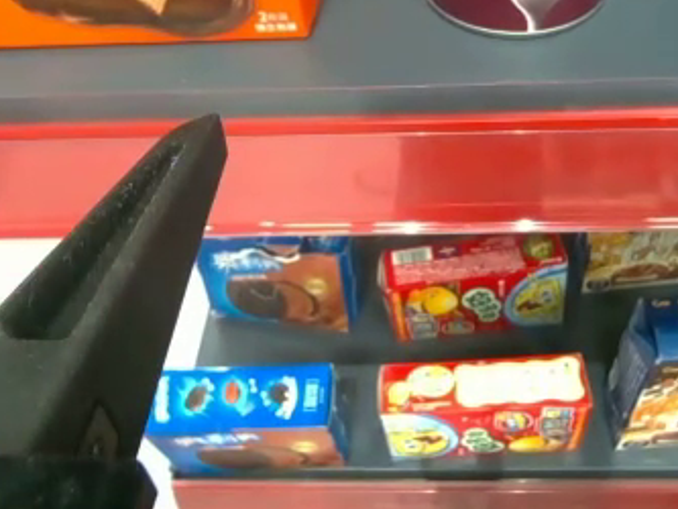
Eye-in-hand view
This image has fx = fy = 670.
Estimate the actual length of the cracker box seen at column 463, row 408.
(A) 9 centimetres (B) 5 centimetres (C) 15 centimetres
C
